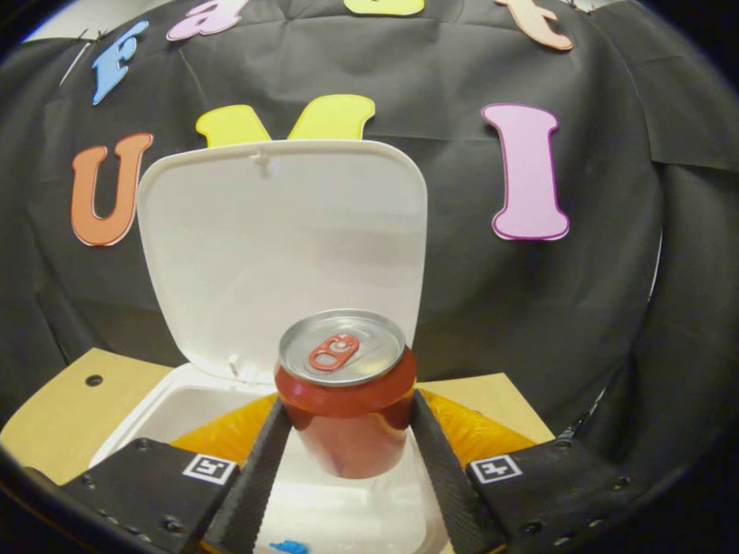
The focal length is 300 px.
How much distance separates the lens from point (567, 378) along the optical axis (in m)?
0.599

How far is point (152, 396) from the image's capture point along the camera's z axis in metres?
0.157

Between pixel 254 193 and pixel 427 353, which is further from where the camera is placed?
pixel 427 353

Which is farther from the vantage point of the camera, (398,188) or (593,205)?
(593,205)

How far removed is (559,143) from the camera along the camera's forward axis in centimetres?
42.2

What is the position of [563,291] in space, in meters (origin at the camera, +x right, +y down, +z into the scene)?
(0.427, 0.040, 0.532)

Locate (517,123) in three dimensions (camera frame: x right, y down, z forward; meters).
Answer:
(0.285, -0.325, 0.422)

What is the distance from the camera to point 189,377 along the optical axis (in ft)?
0.635

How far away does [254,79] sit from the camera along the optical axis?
412mm

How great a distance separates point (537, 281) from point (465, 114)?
0.396 m

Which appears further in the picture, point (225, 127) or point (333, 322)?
point (225, 127)

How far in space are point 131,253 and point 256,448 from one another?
2.118 feet

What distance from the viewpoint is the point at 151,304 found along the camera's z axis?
0.514 m

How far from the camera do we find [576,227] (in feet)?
1.586

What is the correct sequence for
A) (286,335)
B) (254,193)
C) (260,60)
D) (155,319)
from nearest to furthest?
(286,335) < (254,193) < (260,60) < (155,319)

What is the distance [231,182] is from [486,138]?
0.476 metres

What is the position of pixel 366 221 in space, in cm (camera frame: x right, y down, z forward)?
(-0.2, -3.6, 16.4)

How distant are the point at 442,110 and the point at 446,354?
551mm

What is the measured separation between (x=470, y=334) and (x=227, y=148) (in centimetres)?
56.1

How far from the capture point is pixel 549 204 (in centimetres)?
45.3

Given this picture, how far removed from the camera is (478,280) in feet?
1.695

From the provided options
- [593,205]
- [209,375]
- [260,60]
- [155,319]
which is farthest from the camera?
[155,319]

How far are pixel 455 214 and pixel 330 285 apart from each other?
0.372m
